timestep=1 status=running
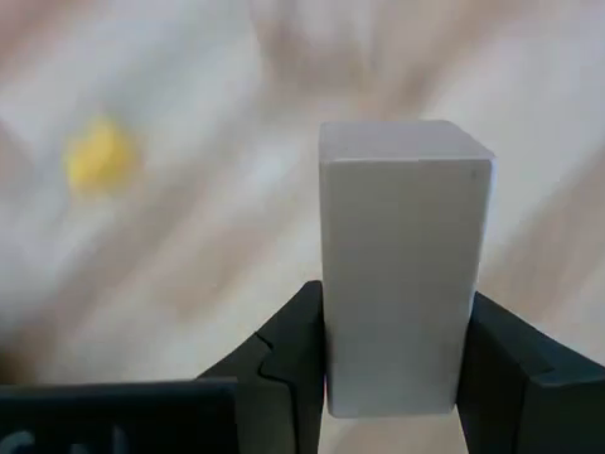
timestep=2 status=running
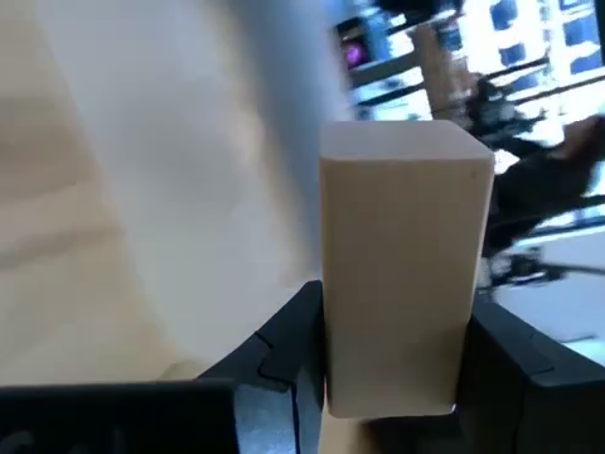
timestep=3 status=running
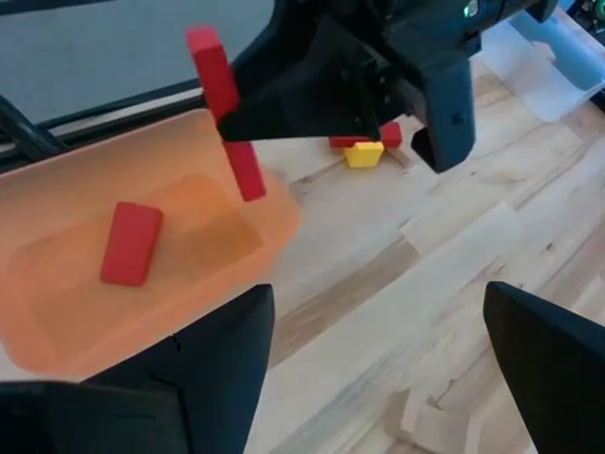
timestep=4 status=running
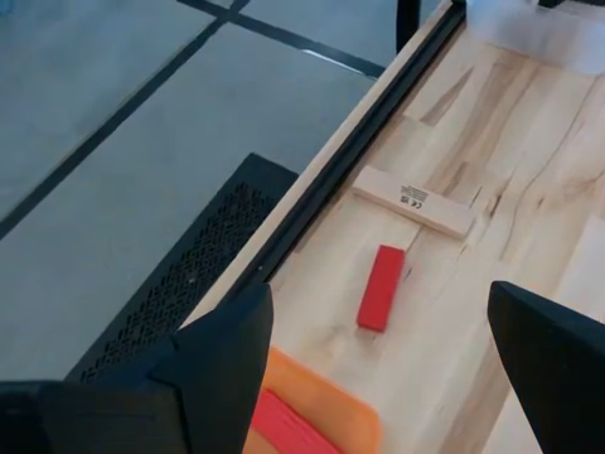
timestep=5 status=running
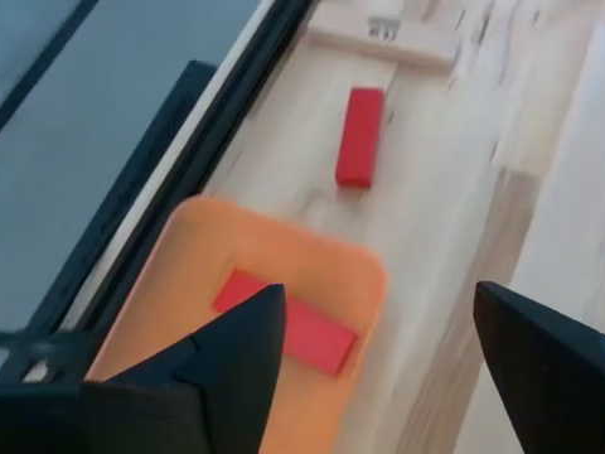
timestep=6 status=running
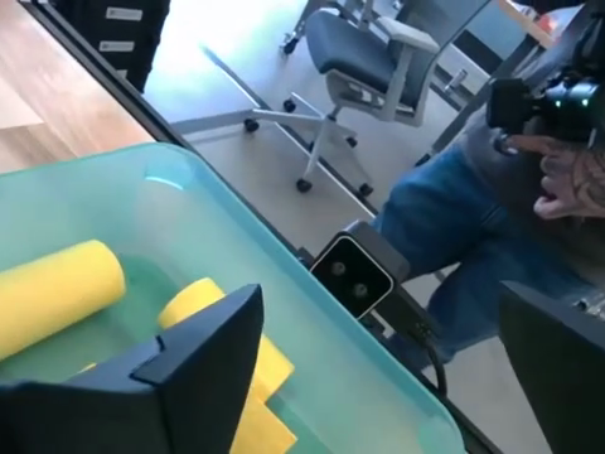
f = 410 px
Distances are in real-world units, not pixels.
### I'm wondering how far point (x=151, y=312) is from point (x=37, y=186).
approx. 7.7 cm

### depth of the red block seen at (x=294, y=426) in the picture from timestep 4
approx. 31.6 cm

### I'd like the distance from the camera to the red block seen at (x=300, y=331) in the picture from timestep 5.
approx. 25.1 cm

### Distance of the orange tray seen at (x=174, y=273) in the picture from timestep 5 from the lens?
approx. 25.2 cm

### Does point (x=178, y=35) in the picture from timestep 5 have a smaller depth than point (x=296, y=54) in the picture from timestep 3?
no

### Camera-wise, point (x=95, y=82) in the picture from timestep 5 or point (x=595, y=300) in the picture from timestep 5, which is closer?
point (x=595, y=300) in the picture from timestep 5

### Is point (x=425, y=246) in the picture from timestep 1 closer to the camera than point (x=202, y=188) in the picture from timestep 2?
yes

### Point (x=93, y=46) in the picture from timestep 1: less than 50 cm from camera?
yes

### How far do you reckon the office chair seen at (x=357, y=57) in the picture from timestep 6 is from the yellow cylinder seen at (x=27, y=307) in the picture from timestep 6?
approx. 143.5 cm

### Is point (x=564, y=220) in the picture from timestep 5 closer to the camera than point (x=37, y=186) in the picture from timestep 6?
no

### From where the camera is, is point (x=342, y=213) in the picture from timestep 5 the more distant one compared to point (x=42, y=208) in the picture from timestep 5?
no

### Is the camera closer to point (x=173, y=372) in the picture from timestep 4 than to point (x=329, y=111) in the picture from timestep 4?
yes

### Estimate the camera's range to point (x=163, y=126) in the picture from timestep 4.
approx. 171.9 cm

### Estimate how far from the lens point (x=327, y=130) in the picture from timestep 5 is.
approx. 31.4 cm

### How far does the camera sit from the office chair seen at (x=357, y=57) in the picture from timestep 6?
approx. 141.6 cm

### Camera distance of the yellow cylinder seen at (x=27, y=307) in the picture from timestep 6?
approx. 15.6 cm

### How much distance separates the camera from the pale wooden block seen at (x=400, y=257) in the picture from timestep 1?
approx. 7.4 cm

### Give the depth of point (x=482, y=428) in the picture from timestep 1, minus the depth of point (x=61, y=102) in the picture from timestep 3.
-131.1 cm

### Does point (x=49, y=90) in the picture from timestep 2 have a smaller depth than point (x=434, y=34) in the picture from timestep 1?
yes

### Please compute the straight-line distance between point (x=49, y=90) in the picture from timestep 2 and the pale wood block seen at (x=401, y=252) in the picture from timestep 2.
approx. 12.6 cm

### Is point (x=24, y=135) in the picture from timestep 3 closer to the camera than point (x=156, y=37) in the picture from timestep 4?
yes

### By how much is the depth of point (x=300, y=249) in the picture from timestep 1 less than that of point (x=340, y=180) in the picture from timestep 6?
147.1 cm

